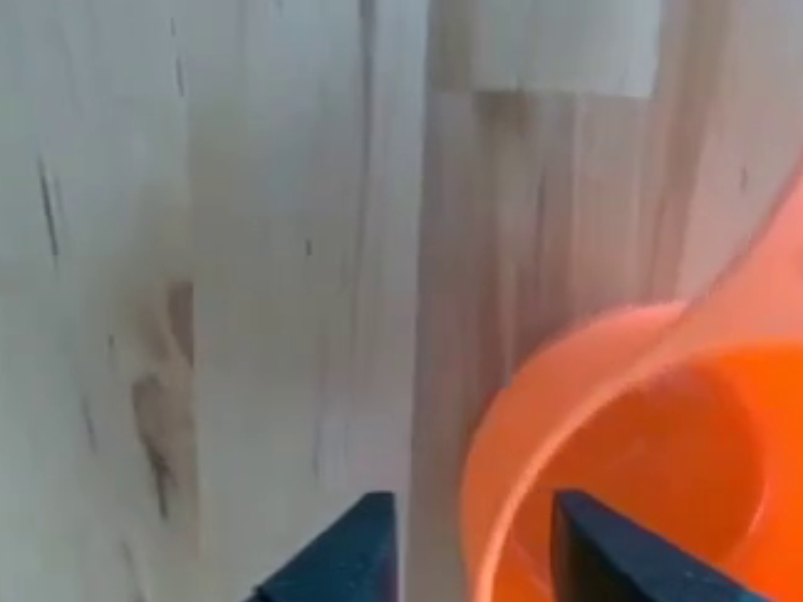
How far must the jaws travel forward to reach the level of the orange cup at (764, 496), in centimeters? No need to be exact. roughly 6 centimeters
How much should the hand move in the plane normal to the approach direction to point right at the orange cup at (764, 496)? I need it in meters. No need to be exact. 0.07 meters right, 0.03 meters down
